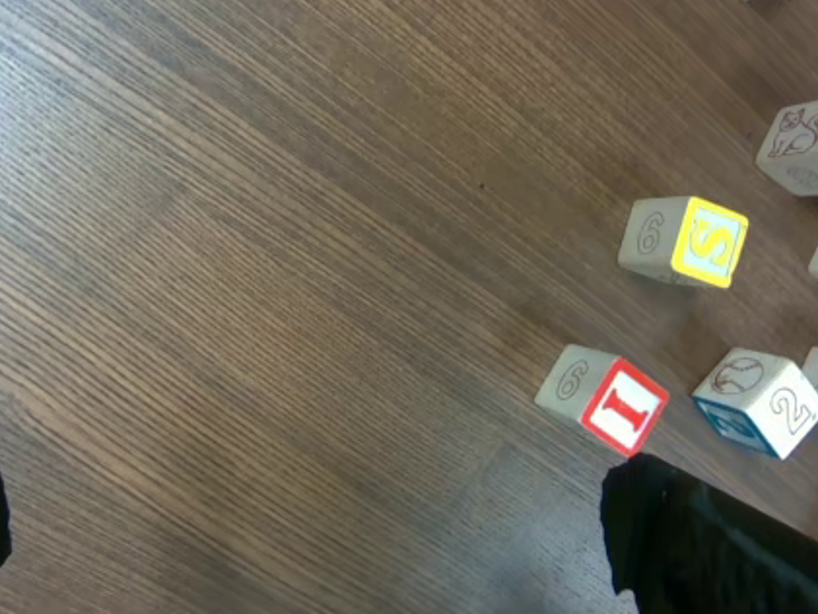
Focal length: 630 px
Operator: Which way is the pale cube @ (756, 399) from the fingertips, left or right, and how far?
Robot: 17.9 cm right
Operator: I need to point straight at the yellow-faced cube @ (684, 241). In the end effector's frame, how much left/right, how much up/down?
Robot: 14.1 cm right, 2.5 cm down
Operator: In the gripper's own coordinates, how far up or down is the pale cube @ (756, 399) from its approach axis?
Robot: 8.8 cm down
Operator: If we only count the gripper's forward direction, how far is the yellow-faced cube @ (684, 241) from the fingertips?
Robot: 14.9 cm
